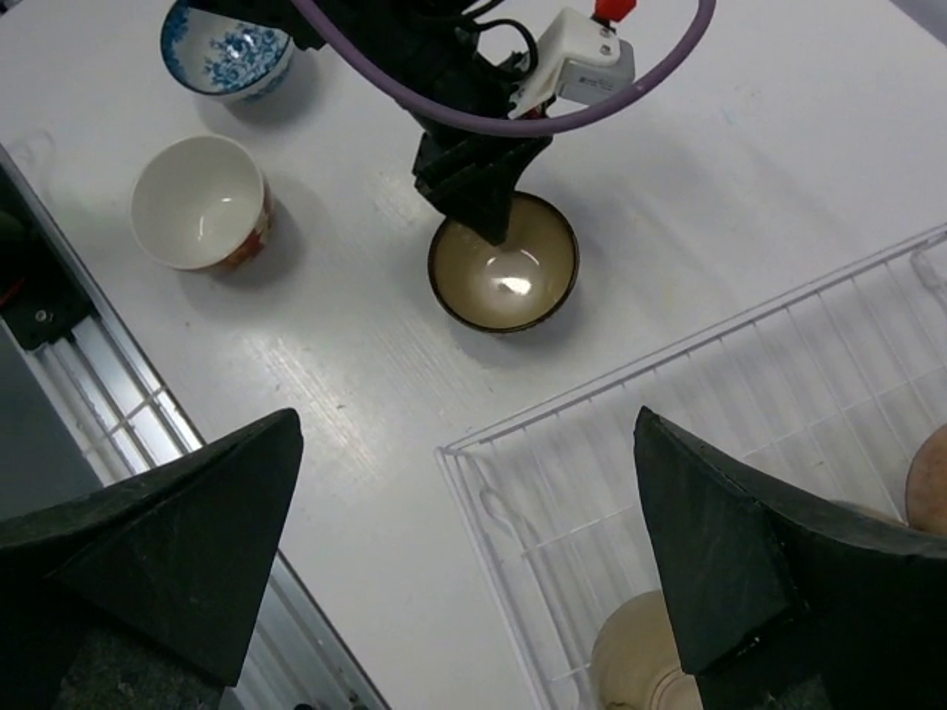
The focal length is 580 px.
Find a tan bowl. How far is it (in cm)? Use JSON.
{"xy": [508, 287], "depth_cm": 48.7}
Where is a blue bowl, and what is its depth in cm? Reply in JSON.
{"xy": [228, 59], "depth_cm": 53.7}
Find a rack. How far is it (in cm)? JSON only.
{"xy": [820, 385], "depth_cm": 45.0}
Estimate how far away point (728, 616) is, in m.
0.09
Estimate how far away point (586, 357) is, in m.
0.47
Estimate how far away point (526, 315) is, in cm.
46.8
